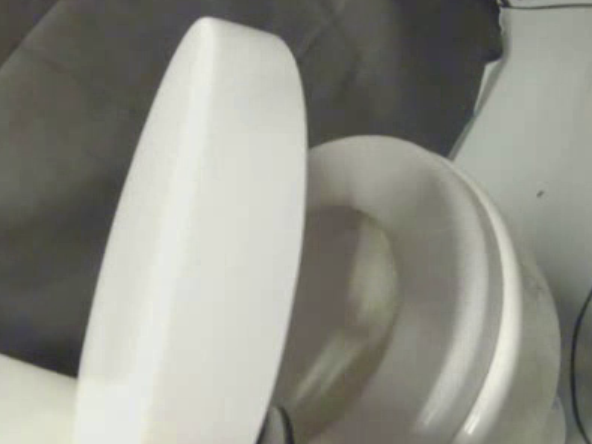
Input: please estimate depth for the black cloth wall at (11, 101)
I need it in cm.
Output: 56.3cm
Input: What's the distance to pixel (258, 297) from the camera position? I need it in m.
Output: 0.121m
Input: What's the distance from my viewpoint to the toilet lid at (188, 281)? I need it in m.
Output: 0.119m
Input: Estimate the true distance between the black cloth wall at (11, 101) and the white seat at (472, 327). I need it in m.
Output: 0.629m
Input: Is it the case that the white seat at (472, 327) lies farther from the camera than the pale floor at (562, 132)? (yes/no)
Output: No
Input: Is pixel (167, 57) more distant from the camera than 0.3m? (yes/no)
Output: Yes
